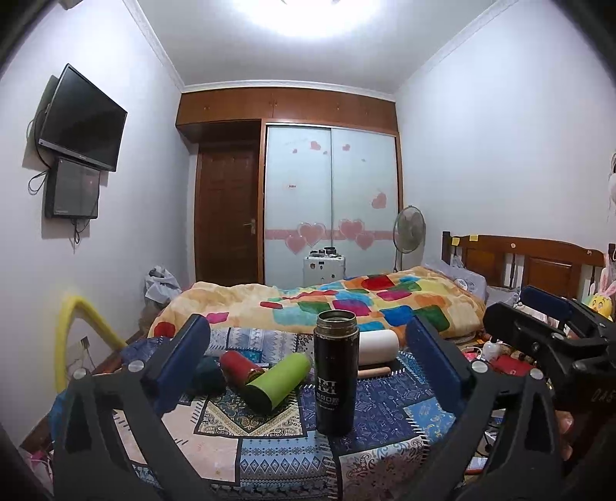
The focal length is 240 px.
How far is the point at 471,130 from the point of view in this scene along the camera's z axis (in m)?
1.287

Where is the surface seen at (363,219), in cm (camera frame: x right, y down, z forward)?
(58.1, -30.6, 246.4)

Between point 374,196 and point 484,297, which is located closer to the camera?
point 484,297

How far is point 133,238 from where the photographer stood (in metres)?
1.493

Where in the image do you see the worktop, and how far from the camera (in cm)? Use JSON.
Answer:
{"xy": [389, 401], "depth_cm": 36.6}

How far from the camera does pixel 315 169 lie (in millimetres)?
2371

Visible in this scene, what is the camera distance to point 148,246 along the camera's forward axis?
1761 mm

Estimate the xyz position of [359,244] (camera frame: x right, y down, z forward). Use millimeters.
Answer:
(533, -44, 2473)

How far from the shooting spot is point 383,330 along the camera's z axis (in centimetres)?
53.4

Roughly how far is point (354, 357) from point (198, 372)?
30.1 centimetres

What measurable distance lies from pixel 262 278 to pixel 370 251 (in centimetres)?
117.6

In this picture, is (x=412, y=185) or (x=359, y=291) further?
(x=412, y=185)

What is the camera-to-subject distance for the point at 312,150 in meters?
2.352

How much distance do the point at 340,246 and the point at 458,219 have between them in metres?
1.231

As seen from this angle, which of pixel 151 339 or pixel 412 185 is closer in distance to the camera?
pixel 151 339

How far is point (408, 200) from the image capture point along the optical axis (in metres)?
2.384

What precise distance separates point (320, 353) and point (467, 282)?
1.302 meters

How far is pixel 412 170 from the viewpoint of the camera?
87.94 inches
